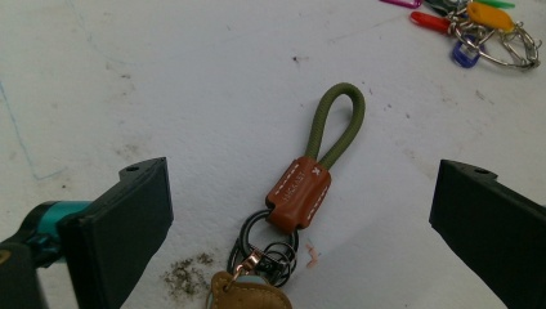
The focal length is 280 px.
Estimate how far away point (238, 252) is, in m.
0.128
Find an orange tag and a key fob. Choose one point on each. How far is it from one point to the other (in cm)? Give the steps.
Orange tag: at (294, 198), depth ≈ 13.3 cm
Key fob: at (247, 292), depth ≈ 10.8 cm
Offset across the image ≈ 3.8 cm
Depth offset = 13.3 - 10.8 = 2.5 cm
Total distance = sqrt(offset across the image^2 + depth offset^2) = sqrt(3.8^2 + 2.5^2) = 4.5 cm
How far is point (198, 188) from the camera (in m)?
0.144
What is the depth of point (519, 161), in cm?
18.6
